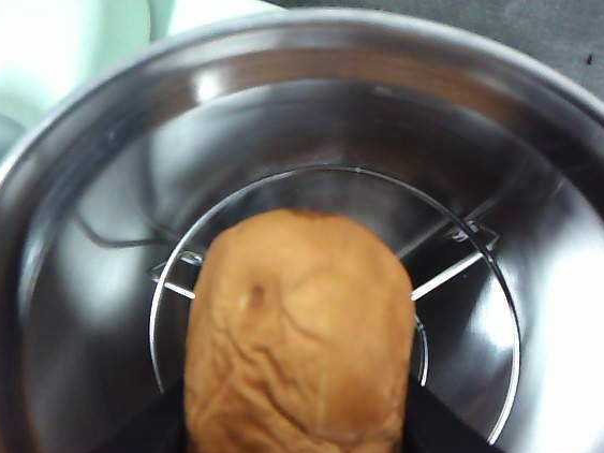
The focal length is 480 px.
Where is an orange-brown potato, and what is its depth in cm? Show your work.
Position in the image: (299, 335)
Edges: (187, 362), (408, 362)
Apparent size = 408 - 187 = 221 px
Physical size ≈ 4.1 cm
Depth = focal length · physical size / apparent size = 480 · 4.1 / 221 = 8.9 cm
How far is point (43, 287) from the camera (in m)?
0.13
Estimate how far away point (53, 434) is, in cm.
12.1
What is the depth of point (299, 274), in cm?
8.6
